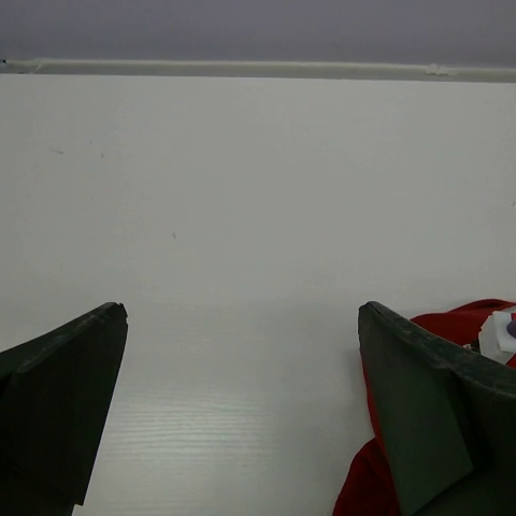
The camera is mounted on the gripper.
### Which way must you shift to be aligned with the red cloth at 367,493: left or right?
The answer is right.

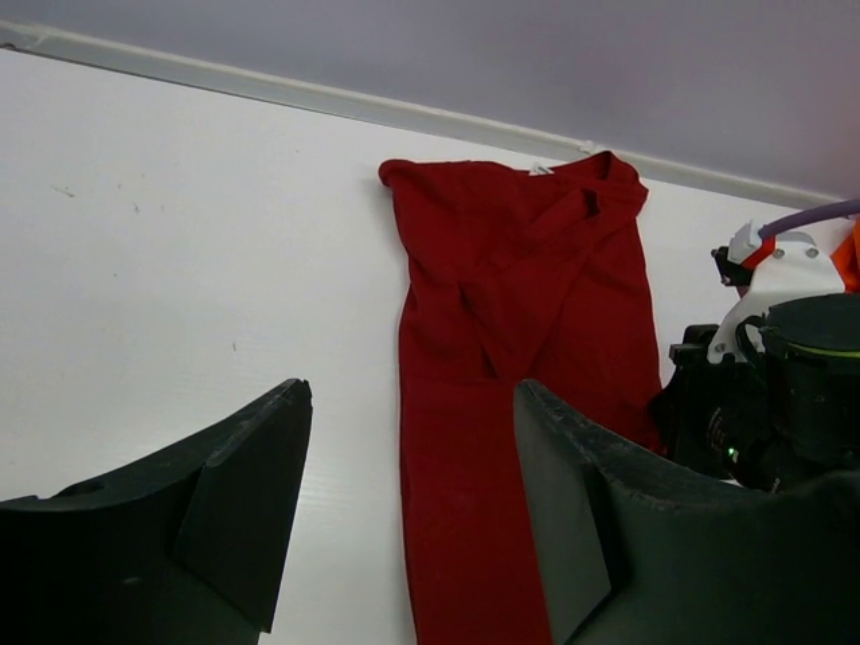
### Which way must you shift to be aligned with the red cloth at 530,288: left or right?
The answer is right.

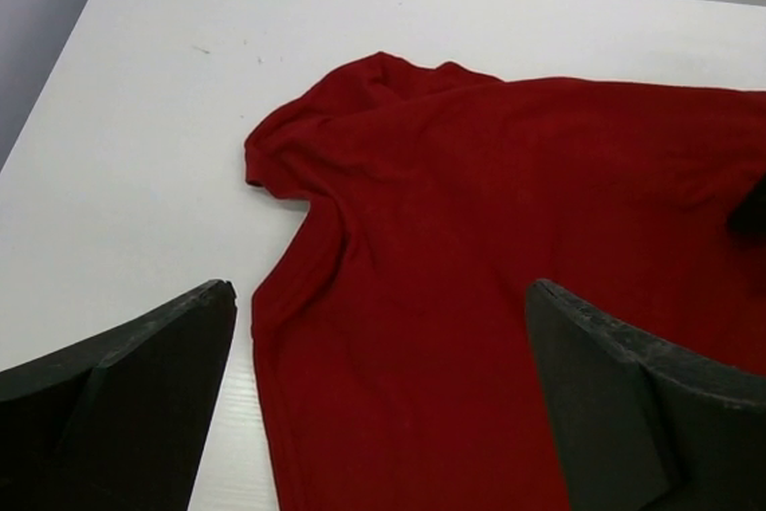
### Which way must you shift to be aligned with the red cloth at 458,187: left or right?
The answer is right.

